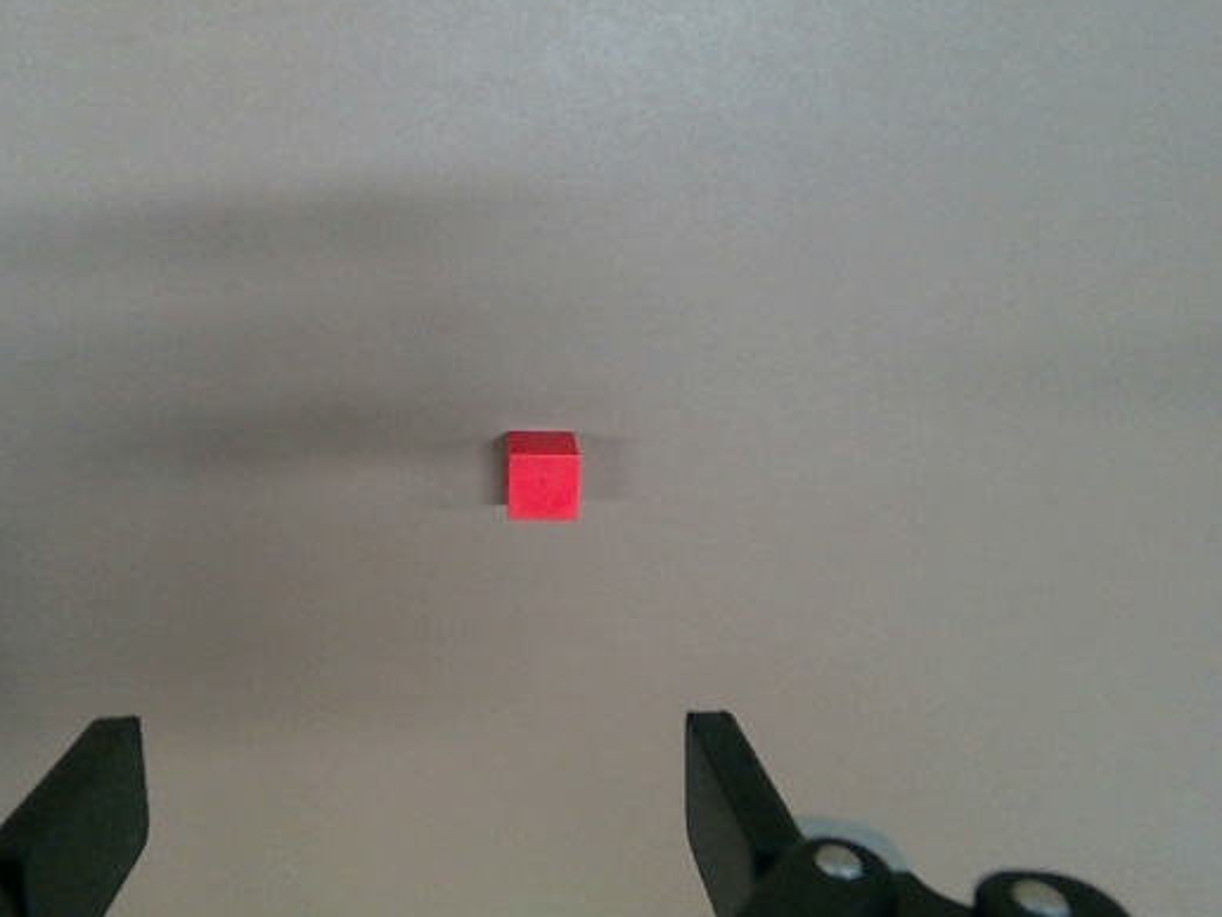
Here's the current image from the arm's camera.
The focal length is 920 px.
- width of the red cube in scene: 3.5cm
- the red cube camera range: 45.2cm
